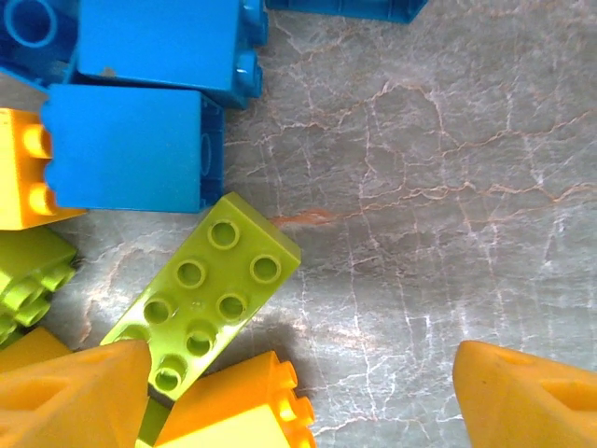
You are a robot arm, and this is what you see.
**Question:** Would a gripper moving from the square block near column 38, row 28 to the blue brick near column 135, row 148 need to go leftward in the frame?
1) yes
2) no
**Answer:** 2

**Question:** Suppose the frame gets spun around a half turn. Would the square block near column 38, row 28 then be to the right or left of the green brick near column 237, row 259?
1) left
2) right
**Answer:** 2

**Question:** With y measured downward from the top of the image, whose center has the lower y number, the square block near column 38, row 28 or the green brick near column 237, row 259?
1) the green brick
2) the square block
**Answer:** 2

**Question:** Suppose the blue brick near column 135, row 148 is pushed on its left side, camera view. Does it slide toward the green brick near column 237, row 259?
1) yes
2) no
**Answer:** 1

